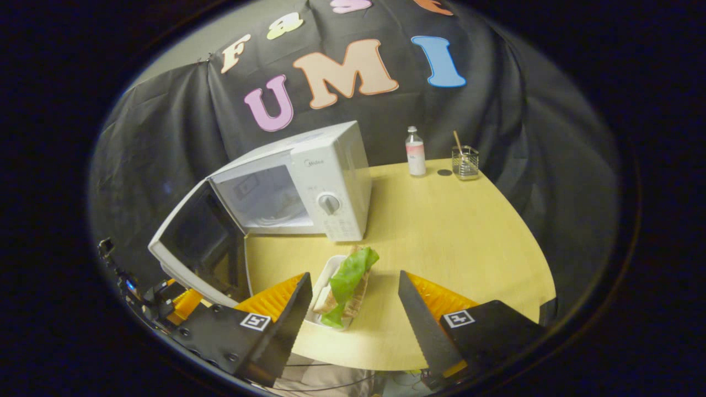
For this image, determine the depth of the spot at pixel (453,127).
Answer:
about 55.9 cm
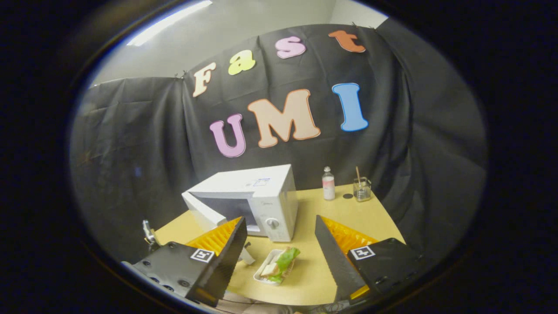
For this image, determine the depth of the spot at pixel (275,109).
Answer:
about 74.0 cm
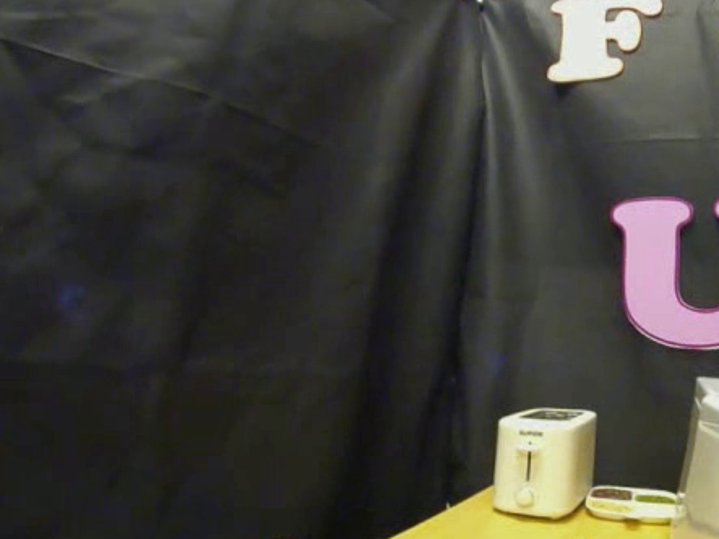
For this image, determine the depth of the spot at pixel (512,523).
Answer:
about 60.1 cm
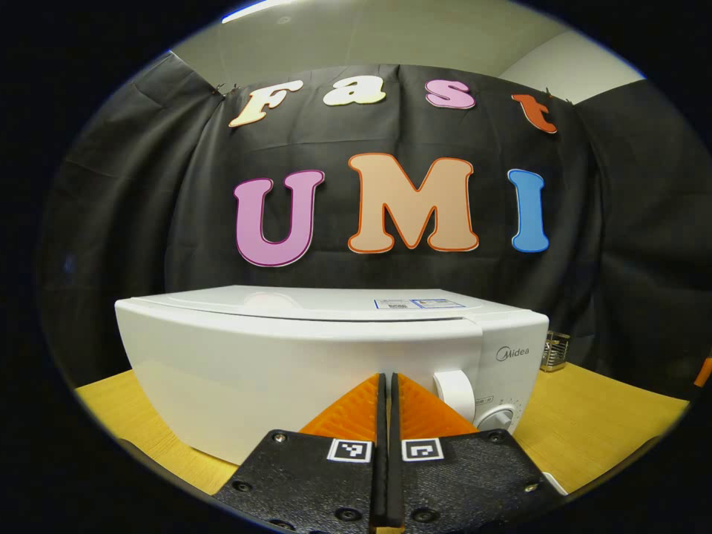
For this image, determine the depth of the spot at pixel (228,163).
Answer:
about 68.0 cm
